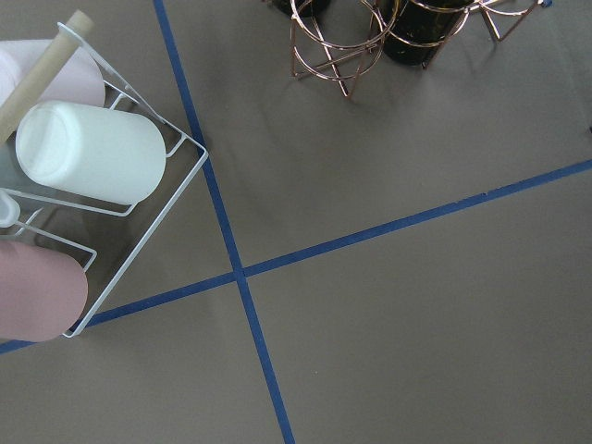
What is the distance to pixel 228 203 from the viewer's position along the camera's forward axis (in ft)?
1.446

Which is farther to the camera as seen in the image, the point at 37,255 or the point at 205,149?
the point at 205,149

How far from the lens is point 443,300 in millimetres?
436

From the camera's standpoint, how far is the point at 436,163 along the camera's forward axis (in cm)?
44.8

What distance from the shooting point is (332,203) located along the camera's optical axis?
44.2 centimetres

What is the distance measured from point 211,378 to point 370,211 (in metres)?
0.231

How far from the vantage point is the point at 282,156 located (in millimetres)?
445

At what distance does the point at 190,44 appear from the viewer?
453mm

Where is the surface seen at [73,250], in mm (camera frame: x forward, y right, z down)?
(433, -224, 26)

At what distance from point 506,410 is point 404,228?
0.677 feet

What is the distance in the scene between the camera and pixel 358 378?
42.8 centimetres

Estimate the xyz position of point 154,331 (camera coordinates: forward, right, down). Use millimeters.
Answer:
(428, -142, 107)

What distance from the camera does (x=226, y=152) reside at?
0.445 meters

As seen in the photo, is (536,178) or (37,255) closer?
(37,255)

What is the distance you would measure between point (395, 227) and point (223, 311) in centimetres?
19.4

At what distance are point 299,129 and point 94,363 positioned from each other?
0.313 m

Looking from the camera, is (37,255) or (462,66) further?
(462,66)

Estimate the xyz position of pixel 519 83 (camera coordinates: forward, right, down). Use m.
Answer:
(0.456, 0.237, -0.150)

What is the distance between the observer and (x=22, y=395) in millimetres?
421

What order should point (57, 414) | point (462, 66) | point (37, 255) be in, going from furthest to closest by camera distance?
point (462, 66) > point (57, 414) > point (37, 255)

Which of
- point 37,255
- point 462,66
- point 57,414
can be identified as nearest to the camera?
point 37,255

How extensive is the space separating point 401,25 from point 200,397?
40.5 centimetres

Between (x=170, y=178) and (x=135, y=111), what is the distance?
0.259ft
